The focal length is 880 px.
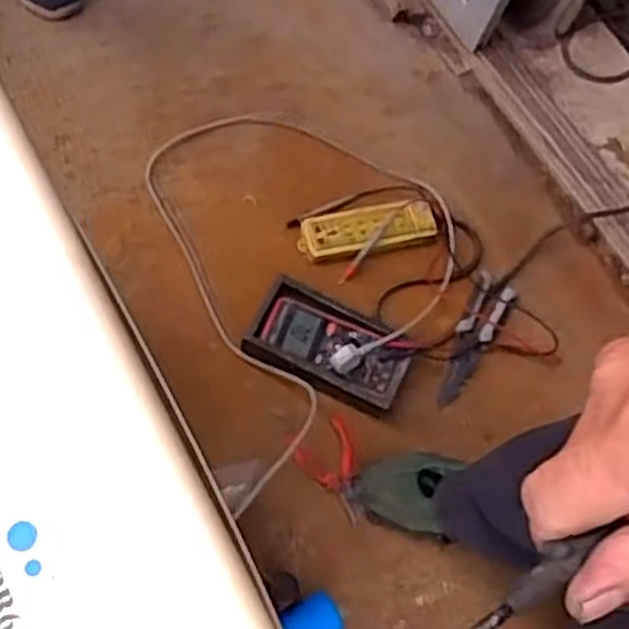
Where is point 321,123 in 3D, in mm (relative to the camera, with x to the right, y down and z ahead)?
(11, -321, 1498)

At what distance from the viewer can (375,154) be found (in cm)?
144.6

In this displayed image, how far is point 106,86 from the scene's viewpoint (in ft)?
4.845

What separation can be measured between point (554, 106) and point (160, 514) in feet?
5.245

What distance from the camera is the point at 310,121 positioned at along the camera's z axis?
1.496 m

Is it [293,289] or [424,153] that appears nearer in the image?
[293,289]

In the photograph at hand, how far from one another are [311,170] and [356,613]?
0.690m

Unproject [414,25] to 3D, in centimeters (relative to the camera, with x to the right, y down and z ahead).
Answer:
(19.0, -55.4, 173.1)

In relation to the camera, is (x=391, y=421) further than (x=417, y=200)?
No

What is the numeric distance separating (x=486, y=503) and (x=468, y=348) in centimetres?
32.2

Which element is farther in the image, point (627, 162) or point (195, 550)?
point (627, 162)

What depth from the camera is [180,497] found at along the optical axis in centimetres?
22.4

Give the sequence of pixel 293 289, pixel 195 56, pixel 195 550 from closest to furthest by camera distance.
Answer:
pixel 195 550, pixel 293 289, pixel 195 56

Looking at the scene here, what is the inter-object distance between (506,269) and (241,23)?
0.674m

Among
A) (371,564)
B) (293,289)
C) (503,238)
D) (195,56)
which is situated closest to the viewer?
(371,564)

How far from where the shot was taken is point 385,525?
1.151m

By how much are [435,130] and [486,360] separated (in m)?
0.432

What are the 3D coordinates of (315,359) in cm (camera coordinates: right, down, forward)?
(0.0, 6.2, 120.6)

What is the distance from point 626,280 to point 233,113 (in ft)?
2.302

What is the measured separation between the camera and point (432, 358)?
1.262 m

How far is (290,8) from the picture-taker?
162.8 cm

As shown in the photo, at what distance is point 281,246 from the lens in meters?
1.348

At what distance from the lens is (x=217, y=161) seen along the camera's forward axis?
55.78 inches
